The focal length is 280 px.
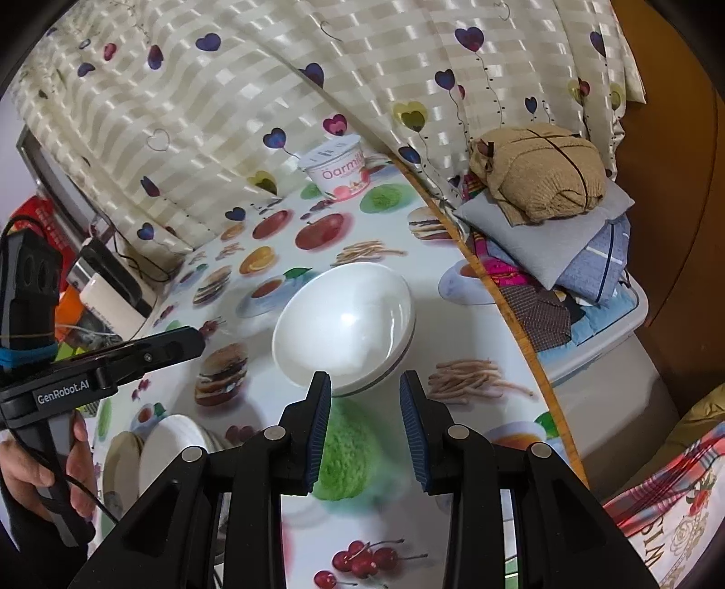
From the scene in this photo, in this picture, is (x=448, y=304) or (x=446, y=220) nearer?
(x=448, y=304)

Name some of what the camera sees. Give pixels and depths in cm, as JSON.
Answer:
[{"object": "table", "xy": [302, 540], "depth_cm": 15.5}]

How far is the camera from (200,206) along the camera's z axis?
522 millimetres

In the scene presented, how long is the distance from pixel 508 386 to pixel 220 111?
62.5cm

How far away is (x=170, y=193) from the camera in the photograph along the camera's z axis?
1.536ft

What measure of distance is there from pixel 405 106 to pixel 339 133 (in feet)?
0.483

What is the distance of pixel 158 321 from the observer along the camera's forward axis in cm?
46.8

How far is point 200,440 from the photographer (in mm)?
162

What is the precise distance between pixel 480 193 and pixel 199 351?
0.628m

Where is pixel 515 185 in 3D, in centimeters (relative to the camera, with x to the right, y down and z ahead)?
(27.4, -21.9, 41.0)

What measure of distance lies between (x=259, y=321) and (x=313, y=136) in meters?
0.394

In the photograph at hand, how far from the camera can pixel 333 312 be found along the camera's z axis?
236mm

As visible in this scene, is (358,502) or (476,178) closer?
(358,502)

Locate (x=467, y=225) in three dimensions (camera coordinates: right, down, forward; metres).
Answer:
(0.238, -0.186, 0.581)

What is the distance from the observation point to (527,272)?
0.497m

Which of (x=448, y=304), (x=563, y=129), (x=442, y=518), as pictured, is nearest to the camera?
(x=442, y=518)

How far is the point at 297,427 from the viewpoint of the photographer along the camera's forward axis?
0.082 metres

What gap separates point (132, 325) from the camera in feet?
1.469
